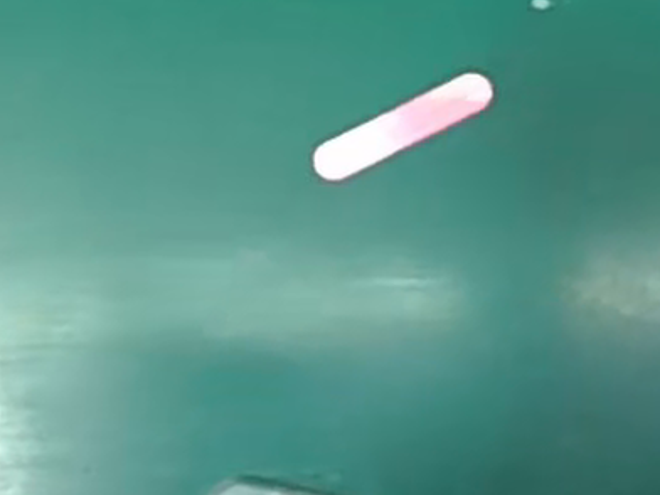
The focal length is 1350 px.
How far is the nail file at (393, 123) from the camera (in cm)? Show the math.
Opposite edges: (314, 173), (492, 84)
True size ≈ 5.3 cm
Size in the image = √((492 - 314)² + (173 - 84)²) = 199 px
Distance = focal length · true size / size in the image = 1350 · 5.3 / 199 = 36.0 cm
